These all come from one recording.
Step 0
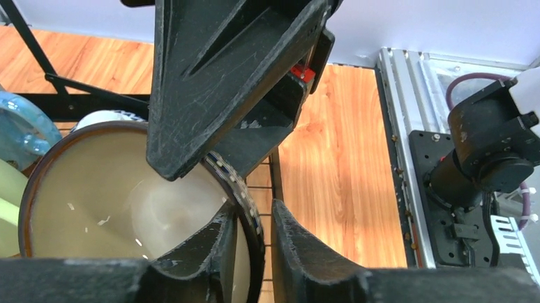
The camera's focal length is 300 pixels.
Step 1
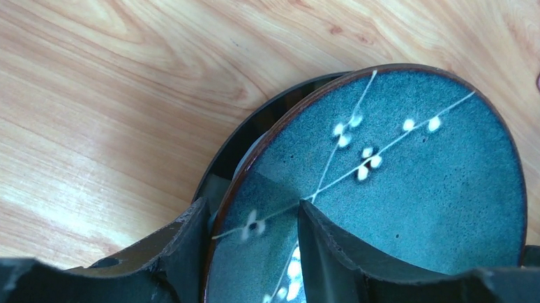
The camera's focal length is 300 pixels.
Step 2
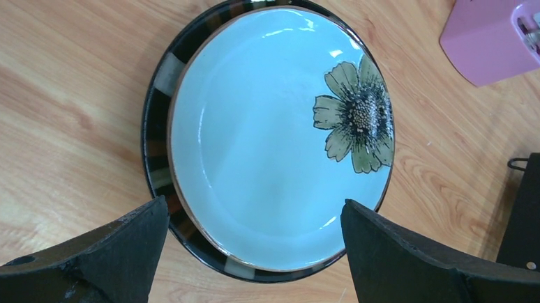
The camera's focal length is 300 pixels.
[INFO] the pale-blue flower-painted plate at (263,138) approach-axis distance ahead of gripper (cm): 8.8
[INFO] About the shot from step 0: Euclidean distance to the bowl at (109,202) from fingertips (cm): 7.8
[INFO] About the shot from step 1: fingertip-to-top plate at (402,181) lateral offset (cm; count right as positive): 8.5
